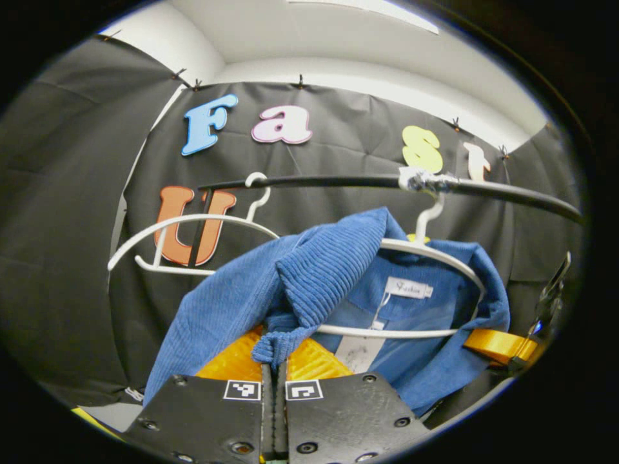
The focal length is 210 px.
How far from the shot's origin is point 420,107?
0.73 meters

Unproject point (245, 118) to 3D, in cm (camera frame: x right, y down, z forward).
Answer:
(-23.0, -51.6, 67.2)

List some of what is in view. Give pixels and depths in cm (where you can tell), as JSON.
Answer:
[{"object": "blue corduroy jacket", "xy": [250, 303], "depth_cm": 12.5}, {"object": "white hanger", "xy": [429, 252]}]

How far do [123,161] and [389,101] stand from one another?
1157mm

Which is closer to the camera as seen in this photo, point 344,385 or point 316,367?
point 344,385

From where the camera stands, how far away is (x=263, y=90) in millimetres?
702

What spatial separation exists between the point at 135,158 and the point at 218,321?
83.9 centimetres

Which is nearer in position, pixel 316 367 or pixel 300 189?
pixel 316 367

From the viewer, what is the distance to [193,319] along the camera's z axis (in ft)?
0.40

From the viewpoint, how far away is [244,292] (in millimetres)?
131

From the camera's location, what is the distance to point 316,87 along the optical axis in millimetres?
714

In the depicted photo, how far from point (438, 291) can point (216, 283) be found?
0.21m

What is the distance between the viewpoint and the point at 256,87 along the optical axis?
704 millimetres

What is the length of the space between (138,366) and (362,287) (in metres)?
1.09

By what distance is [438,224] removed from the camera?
2.047 ft

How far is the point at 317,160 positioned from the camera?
2.144ft

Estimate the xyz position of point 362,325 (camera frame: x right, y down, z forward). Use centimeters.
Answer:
(5.0, 9.3, 16.4)

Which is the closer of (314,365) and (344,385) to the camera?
(344,385)
